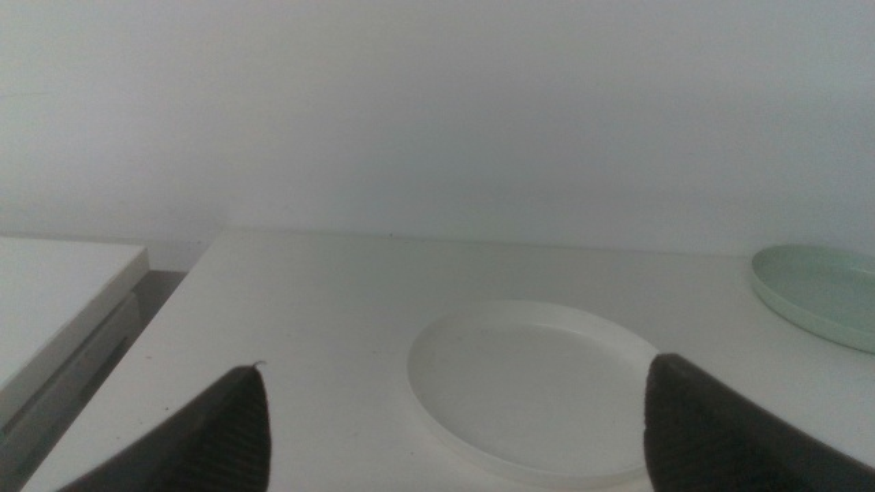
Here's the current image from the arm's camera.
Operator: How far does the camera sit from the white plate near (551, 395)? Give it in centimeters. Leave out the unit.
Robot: 42.9
